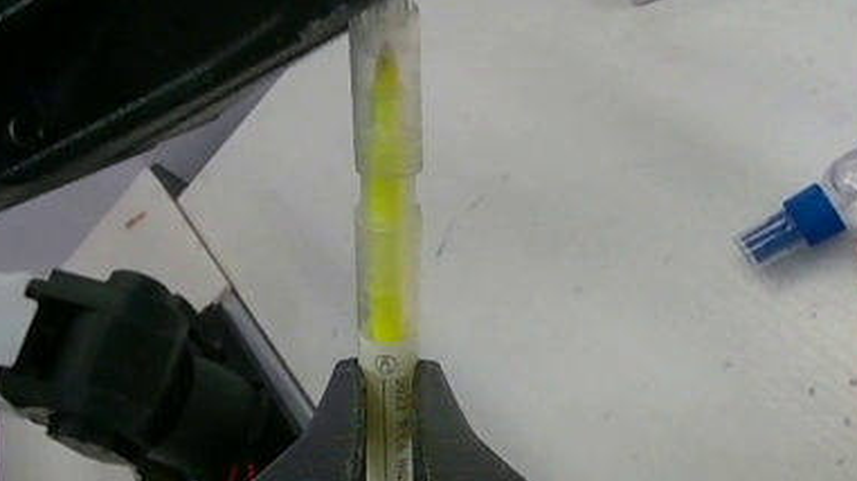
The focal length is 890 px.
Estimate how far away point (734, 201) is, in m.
0.41
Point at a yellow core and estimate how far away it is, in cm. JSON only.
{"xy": [385, 156], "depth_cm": 12.2}
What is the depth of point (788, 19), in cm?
43.9
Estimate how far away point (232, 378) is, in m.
0.50
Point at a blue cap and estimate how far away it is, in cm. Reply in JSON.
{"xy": [815, 214], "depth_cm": 35.9}
